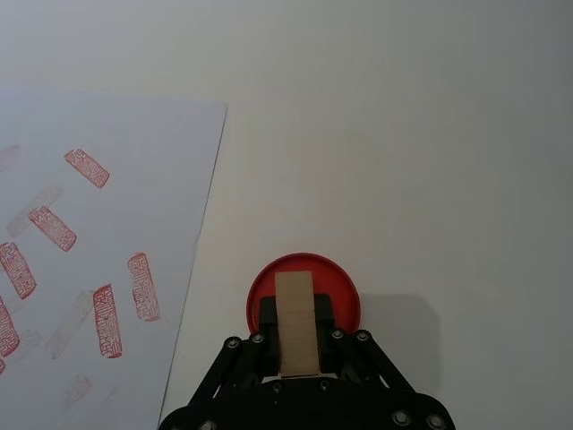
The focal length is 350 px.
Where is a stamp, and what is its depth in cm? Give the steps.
Pixel: (295, 321)
Endpoints: (278, 325), (315, 322)
Span in the image = √((315 − 278)² + (325 − 322)²) = 37 px
Actual span ≈ 1.7 cm
Depth = focal length × actual span ÷ span in the image = 350 × 1.7 ÷ 37 = 16.1 cm
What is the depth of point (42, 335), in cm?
20.4
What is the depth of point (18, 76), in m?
0.27
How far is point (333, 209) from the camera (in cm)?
22.7
